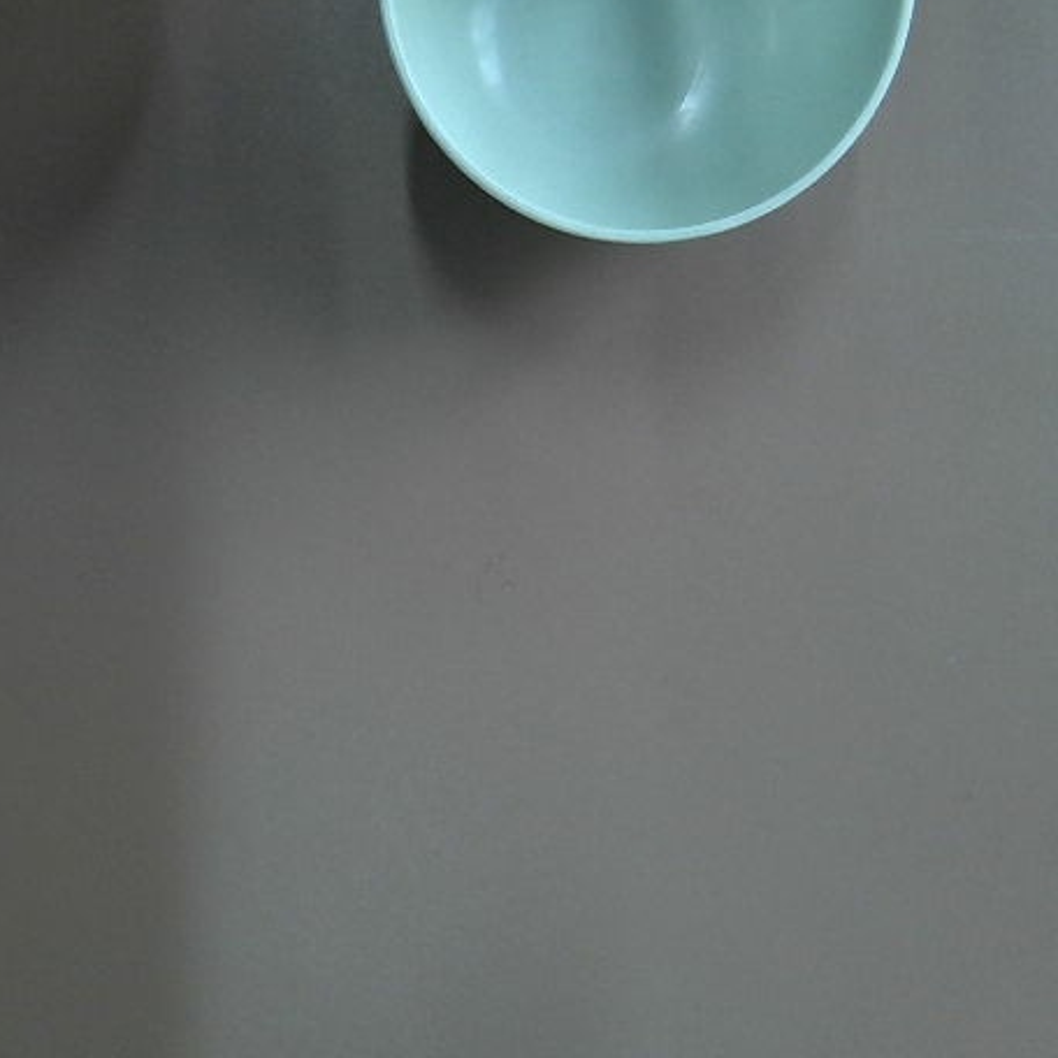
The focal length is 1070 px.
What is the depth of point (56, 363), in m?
0.329
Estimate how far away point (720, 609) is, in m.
0.342
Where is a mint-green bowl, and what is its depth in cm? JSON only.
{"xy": [639, 93], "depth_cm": 32.2}
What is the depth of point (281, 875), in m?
0.345
